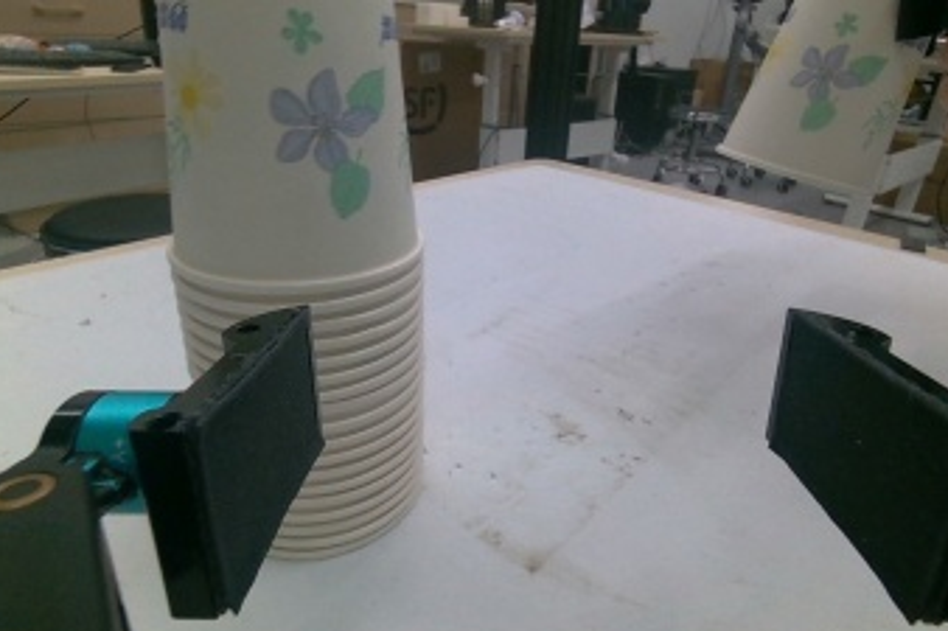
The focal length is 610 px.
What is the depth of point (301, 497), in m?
0.182
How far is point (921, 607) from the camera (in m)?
0.069
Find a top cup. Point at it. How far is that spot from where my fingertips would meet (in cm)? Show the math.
Where the fingertips would meet: pixel (543, 376), depth ≈ 11.4 cm
Top cup: pixel (290, 169), depth ≈ 14.2 cm
Forward = object depth - fingertip depth = 14.2 - 11.4 = 2.8 cm
Right of the fingertips ≈ -5.7 cm
Down from the fingertips ≈ -4.6 cm
Total distance = sqrt(forward^2 + right^2 + down^2) = sqrt(2.8^2 + (-5.7)^2 + (-4.6)^2) = 7.8 cm
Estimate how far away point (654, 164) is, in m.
3.539
